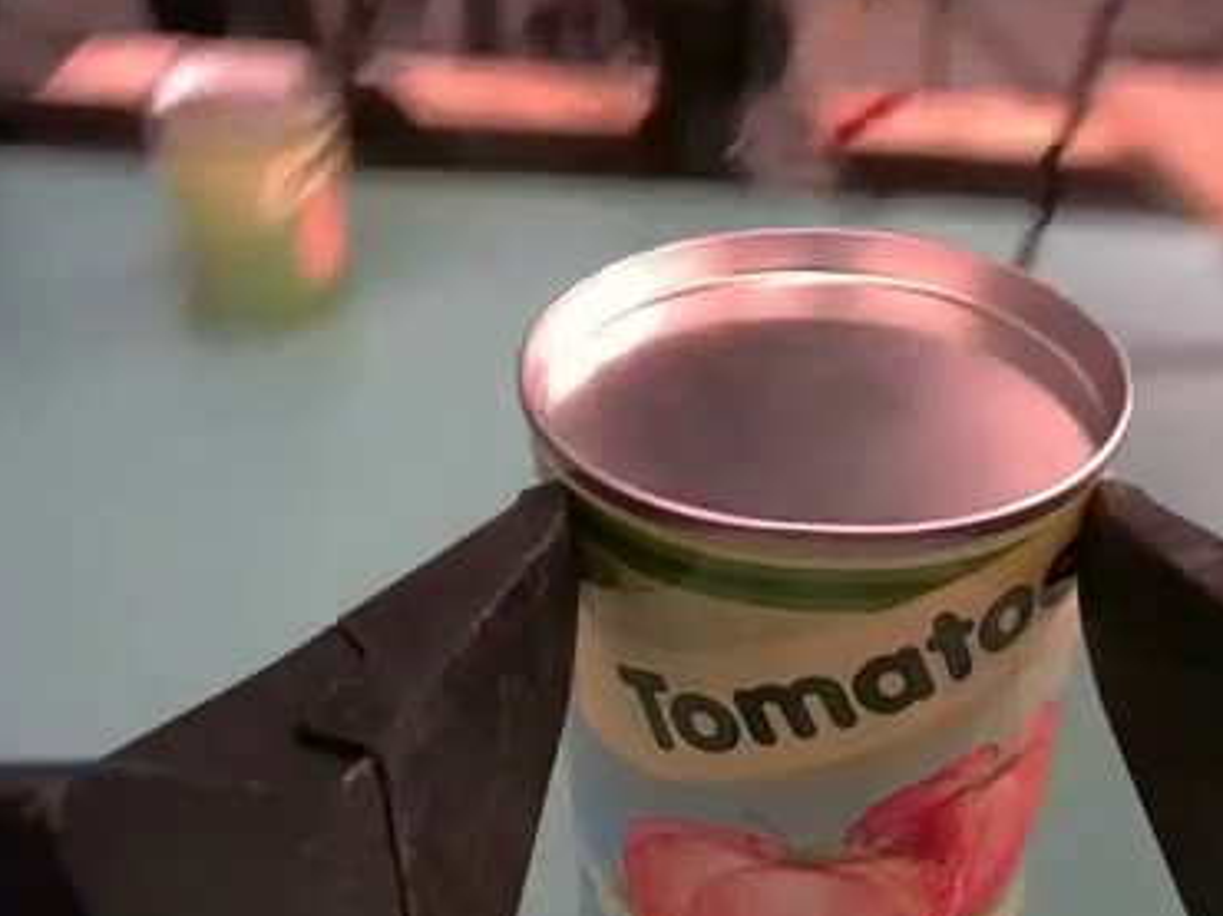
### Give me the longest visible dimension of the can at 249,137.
113 mm

